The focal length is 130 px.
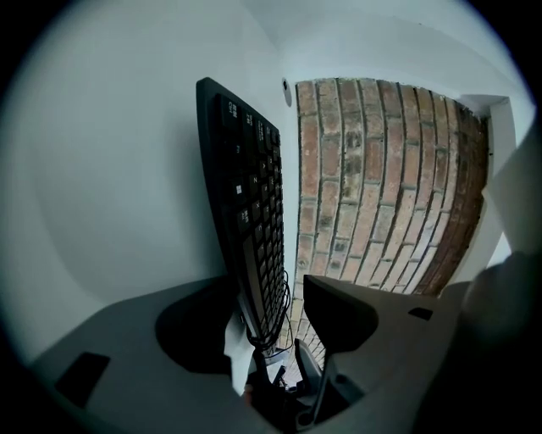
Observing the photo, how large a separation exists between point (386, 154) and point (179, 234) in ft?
1.689

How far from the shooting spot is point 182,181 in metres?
0.068

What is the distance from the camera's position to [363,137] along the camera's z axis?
0.315 metres

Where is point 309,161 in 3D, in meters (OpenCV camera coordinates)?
(0.121, -0.182, 0.405)

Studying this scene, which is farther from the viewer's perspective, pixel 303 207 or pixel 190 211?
pixel 303 207

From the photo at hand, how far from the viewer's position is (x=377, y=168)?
1.083 feet

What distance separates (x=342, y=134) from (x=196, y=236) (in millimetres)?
458

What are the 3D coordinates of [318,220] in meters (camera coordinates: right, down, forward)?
(0.169, 0.019, 0.464)

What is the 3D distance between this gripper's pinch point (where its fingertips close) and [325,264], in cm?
48.8

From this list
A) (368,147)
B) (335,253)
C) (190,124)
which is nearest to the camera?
(190,124)

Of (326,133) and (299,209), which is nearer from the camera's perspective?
(326,133)

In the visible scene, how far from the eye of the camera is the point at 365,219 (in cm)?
39.7

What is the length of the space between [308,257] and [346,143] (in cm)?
45.5

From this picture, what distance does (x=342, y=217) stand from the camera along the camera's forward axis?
0.427 meters

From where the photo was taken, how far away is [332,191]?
1.352 ft

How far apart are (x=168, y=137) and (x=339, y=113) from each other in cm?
46.4

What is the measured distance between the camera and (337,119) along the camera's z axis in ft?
1.063

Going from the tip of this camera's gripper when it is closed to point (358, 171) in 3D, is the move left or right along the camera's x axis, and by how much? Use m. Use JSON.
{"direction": "right", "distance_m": 0.263}

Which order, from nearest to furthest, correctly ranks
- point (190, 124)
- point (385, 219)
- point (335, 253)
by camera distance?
point (190, 124) → point (385, 219) → point (335, 253)

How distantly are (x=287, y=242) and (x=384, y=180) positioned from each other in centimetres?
37.7

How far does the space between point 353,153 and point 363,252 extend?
0.363 metres

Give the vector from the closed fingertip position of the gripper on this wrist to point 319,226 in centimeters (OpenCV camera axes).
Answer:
(16.6, -1.2, 36.0)

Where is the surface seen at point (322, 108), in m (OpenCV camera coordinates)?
(0.156, -0.344, 0.328)

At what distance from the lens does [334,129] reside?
34.0cm

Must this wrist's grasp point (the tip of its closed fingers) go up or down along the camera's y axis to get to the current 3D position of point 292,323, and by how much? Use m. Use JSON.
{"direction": "down", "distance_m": 0.743}

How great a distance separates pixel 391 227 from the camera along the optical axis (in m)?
0.368

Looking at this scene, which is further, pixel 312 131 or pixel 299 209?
pixel 299 209
